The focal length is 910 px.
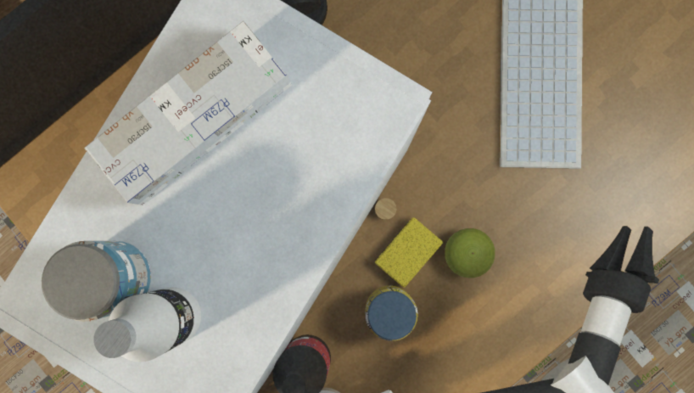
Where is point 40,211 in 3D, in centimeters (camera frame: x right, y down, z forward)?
(-50.3, 2.5, 149.3)

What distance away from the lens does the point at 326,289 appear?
1478mm

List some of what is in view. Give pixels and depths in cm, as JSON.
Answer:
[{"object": "bottle", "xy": [302, 368], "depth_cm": 123.9}, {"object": "box", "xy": [188, 115], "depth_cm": 90.3}, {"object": "jar", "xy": [391, 313], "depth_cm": 135.8}]

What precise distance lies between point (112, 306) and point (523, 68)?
864mm

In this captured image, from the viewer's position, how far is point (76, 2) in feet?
3.998

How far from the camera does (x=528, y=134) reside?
1471 millimetres

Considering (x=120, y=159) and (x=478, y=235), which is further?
(x=478, y=235)

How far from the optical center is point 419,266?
4.733 feet

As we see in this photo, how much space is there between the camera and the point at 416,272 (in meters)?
1.443

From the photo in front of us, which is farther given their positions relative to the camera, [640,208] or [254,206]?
[640,208]

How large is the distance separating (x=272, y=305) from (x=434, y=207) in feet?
1.902

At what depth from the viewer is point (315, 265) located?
95.6 cm

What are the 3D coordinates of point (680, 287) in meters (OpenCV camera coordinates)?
(0.825, 0.224, 2.255)

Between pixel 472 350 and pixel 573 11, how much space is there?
57.2cm

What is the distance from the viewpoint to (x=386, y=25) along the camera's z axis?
1498mm

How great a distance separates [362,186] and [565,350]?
4.750ft

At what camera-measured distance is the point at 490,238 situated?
1.478 m

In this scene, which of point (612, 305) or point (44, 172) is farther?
point (44, 172)
